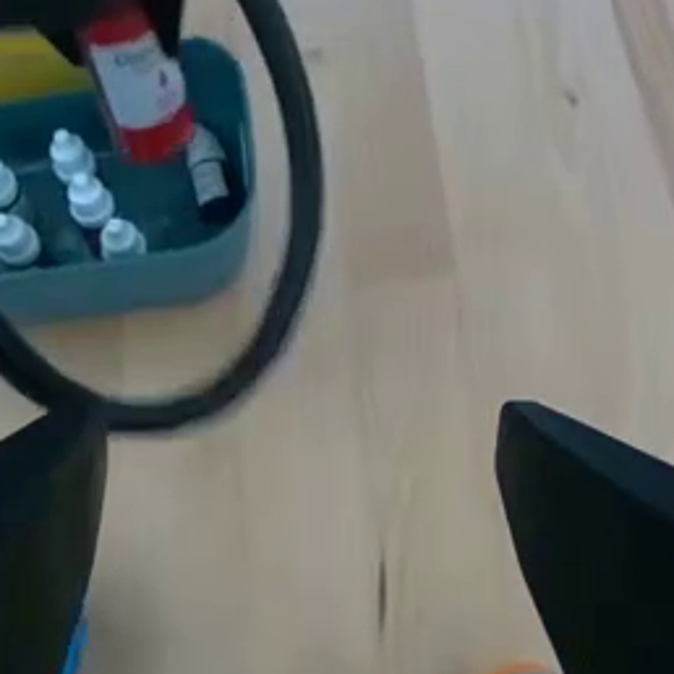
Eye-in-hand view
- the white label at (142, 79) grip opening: 29 millimeters.
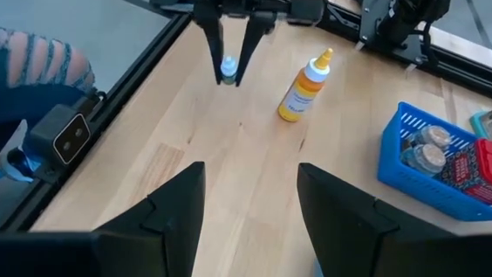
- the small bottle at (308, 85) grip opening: 31 millimeters.
